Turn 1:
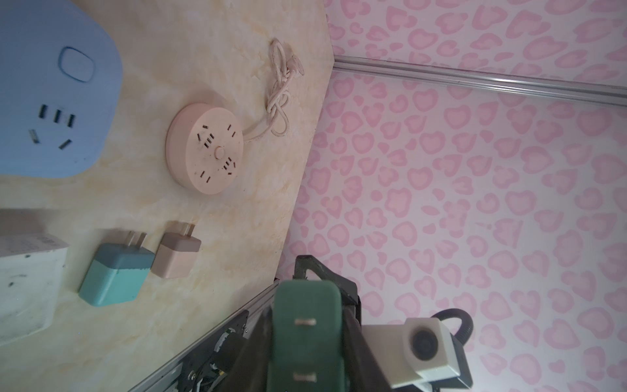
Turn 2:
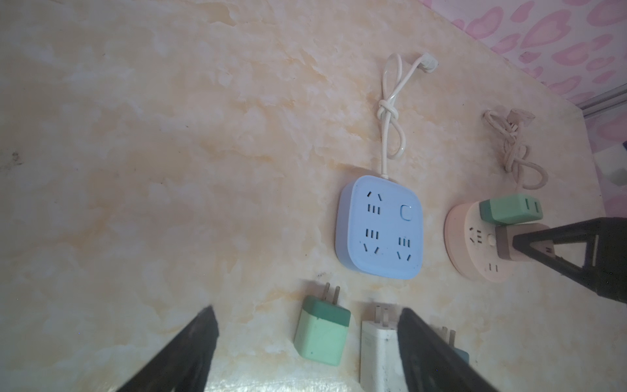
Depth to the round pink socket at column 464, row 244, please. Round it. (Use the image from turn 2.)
27 centimetres.

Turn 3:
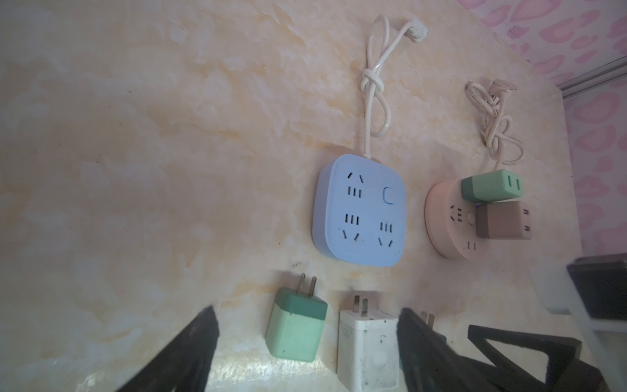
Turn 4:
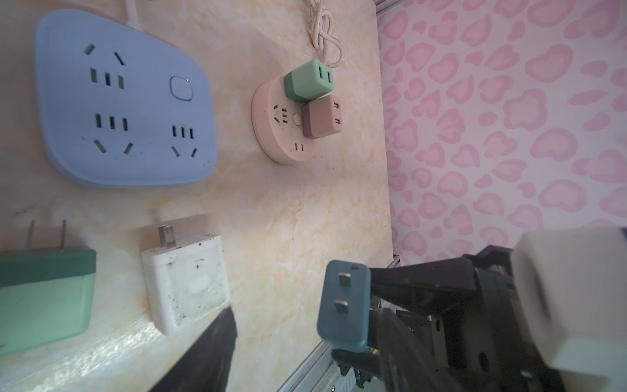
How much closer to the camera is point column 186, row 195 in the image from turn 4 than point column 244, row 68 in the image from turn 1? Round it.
12 centimetres.

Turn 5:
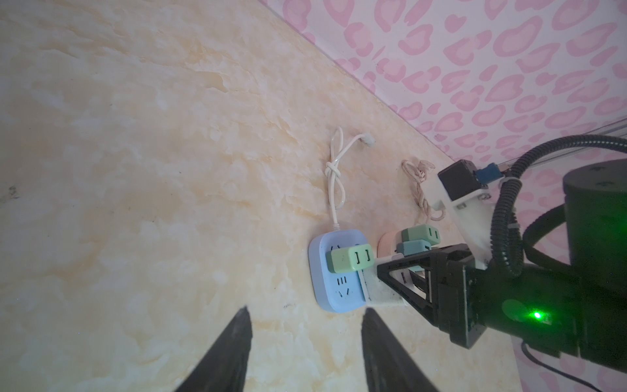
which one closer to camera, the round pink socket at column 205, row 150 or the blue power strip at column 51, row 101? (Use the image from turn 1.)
The blue power strip.

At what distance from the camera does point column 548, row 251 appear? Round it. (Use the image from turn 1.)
59 centimetres.

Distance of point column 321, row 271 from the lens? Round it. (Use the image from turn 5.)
28 centimetres.

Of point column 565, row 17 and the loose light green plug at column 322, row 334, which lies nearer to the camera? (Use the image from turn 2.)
The loose light green plug at column 322, row 334.

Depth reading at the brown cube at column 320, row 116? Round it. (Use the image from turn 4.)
27 centimetres.

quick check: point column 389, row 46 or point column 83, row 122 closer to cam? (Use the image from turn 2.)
Point column 83, row 122.

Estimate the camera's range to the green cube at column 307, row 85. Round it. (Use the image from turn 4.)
25 centimetres.

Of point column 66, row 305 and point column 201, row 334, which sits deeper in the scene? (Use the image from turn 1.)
Point column 201, row 334.

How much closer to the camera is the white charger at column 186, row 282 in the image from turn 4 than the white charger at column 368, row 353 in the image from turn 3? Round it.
3 centimetres.

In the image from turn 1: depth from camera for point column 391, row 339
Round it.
19 centimetres.

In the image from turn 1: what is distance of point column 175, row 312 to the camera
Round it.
31 centimetres.

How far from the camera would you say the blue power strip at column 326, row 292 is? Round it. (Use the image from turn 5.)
27 centimetres.

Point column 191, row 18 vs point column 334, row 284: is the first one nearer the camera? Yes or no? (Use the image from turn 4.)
No.

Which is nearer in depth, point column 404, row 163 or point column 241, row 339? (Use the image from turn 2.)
Point column 241, row 339.

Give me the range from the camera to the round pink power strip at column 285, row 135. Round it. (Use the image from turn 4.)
26 centimetres.

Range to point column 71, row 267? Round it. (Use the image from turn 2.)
16 centimetres.

